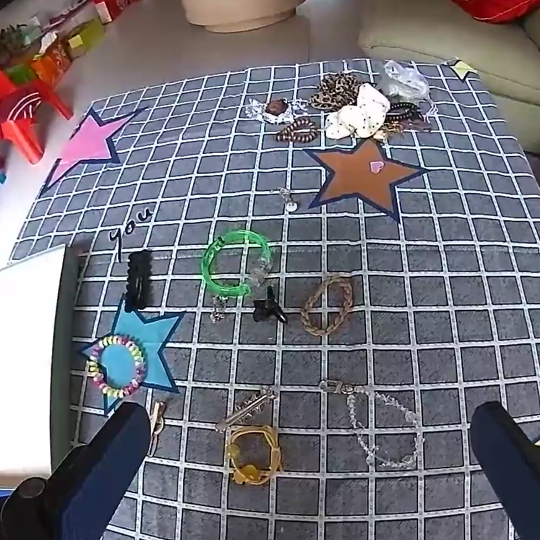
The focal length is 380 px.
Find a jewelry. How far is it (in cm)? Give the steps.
Location: (338, 388)
Endpoints: (355, 432), (400, 403)
Apparent span = √((400 - 355)² + (432 - 403)²) = 54 px
Real span ≈ 4.8 cm
Distance from the camera = focal length × real span / apparent span = 380 × 4.8 / 54 = 33.8 cm
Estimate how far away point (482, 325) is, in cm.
35.4
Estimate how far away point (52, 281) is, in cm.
41.5
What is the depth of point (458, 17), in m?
0.859
